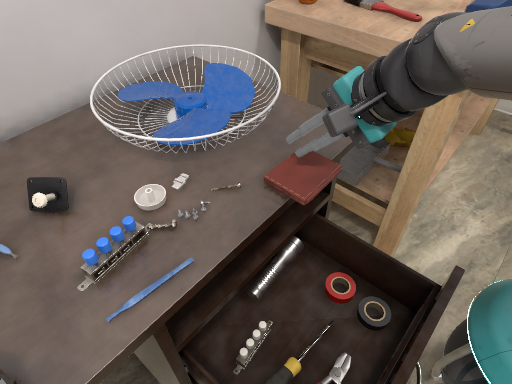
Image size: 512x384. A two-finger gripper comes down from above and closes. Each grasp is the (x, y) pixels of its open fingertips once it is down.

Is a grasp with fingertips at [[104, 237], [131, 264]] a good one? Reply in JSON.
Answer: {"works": true}

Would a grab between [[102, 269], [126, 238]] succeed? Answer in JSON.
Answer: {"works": false, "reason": "too_narrow"}

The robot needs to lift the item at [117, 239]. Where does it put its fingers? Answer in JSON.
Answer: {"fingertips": [[90, 247], [135, 261]]}

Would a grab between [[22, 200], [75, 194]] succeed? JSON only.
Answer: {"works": true}

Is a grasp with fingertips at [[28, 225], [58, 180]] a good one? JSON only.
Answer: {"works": true}

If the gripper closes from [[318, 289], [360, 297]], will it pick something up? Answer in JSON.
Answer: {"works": true}

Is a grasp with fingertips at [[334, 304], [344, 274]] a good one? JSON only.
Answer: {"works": false, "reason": "blocked"}

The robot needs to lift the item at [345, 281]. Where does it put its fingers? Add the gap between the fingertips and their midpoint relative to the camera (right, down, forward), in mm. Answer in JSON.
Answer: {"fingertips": [[325, 276], [350, 305]], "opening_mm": 77, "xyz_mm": [171, 206, 732]}

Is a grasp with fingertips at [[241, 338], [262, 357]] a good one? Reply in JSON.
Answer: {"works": true}

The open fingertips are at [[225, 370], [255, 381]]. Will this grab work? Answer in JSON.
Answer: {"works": false, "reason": "misses"}

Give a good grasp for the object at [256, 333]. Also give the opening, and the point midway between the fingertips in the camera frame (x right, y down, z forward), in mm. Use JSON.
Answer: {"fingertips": [[245, 338], [262, 350]], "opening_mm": 39, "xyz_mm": [-4, 284, 651]}

